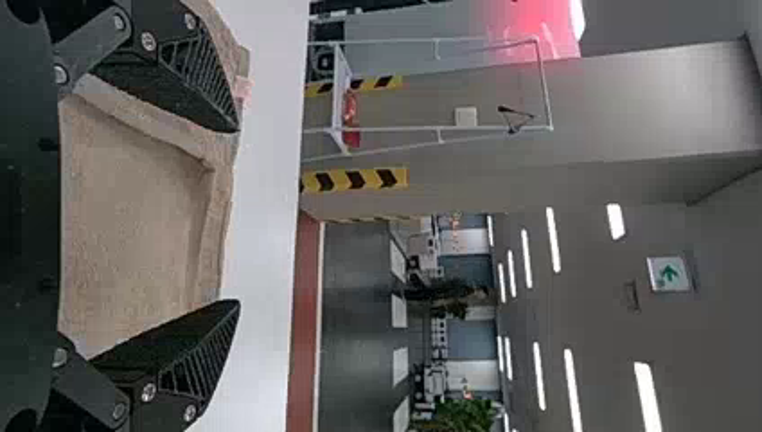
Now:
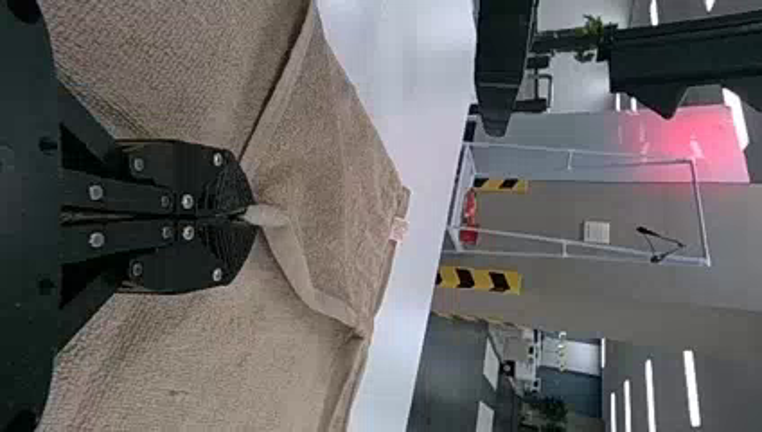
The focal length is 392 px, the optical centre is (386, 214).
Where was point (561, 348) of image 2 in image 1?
[456, 236]
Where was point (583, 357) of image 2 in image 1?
[475, 240]
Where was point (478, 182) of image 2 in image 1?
[355, 84]
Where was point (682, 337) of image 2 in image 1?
[539, 197]
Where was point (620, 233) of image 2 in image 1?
[485, 114]
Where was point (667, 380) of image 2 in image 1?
[538, 242]
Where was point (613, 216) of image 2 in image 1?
[478, 101]
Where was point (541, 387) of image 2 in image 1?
[444, 274]
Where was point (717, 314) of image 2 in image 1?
[561, 171]
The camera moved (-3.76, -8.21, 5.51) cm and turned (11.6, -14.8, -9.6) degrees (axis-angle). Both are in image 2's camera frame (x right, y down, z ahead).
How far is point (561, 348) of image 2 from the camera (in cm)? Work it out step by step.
In image 1: (456, 236)
Lens distortion: small
Corrected for the turn = (456, 236) rotated by (-11.6, 14.8, 9.6) degrees = (560, 345)
Disparity in y = 345 - 348 = -3 px, too small to triangulate
Estimated depth ~ 1289.4 cm
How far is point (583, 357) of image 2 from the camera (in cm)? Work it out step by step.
In image 1: (475, 240)
Lens distortion: small
Corrected for the turn = (475, 240) rotated by (-11.6, 14.8, 9.6) degrees = (583, 355)
Disparity in y = 355 - 357 = -2 px, too small to triangulate
Estimated depth ~ 1260.4 cm
